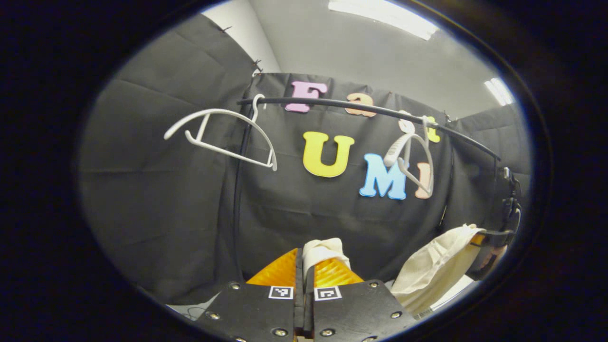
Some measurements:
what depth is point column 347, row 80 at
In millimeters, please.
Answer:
1056 mm
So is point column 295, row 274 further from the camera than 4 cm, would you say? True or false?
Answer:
true
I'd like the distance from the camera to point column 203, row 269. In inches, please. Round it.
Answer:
26 in
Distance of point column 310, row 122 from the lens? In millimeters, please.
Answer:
996 mm
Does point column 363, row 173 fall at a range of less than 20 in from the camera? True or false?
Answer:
false
